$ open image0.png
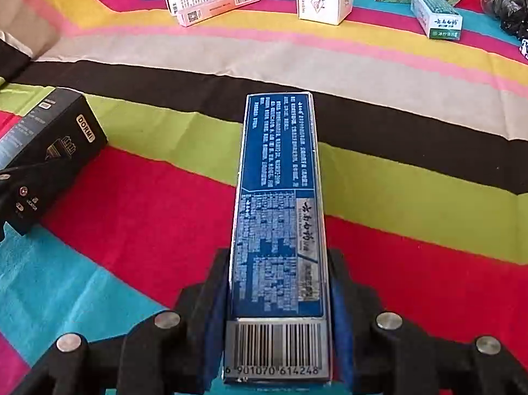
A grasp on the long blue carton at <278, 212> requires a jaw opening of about 0.031 m.
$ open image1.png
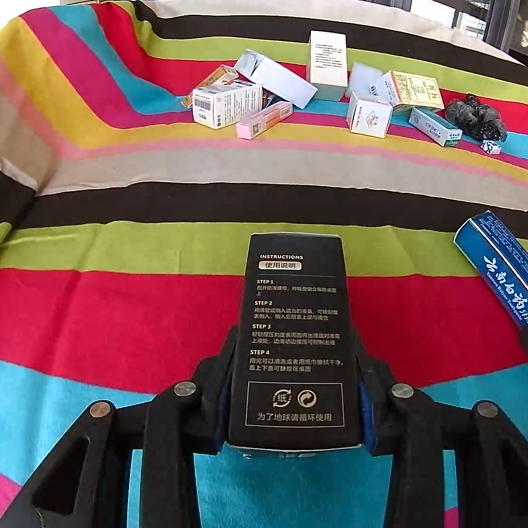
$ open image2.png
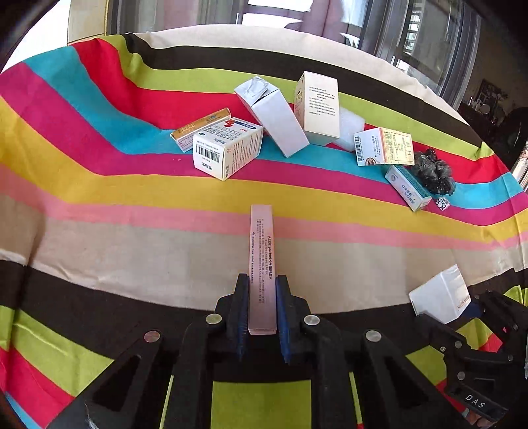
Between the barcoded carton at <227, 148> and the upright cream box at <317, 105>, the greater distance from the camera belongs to the upright cream box.
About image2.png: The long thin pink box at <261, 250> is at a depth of 0.130 m.
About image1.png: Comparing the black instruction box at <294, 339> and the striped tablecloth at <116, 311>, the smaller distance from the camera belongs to the black instruction box.
